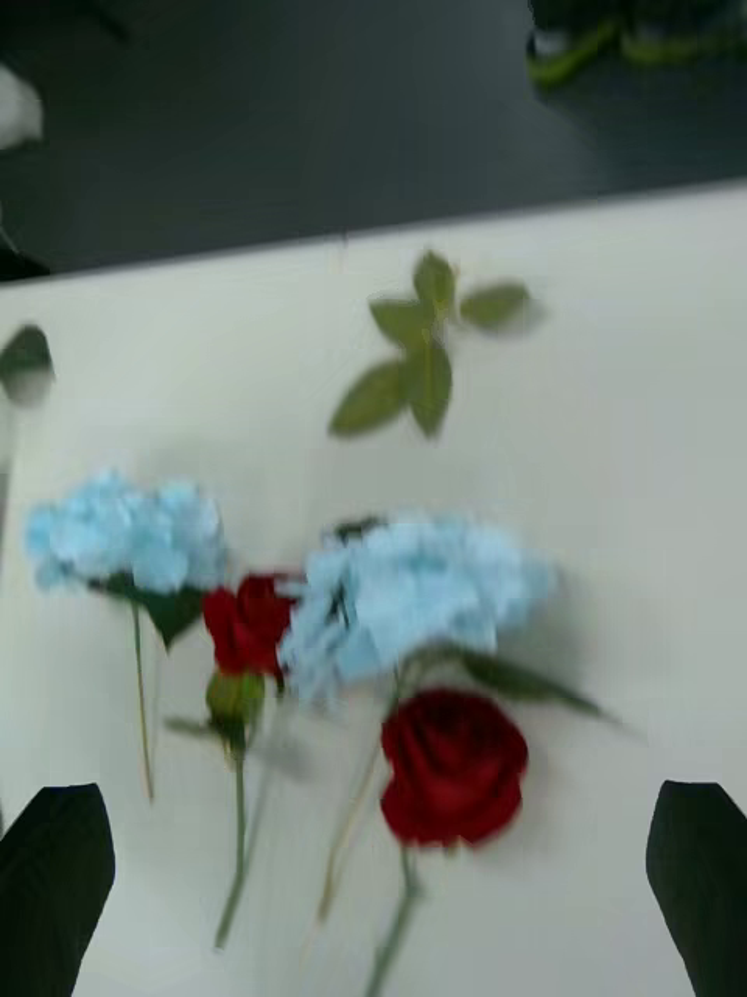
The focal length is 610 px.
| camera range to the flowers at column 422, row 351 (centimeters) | 40.5 |
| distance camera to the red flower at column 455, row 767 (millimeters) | 330 |
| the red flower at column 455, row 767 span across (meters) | 0.075 |
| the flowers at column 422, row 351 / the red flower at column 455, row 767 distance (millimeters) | 255 |
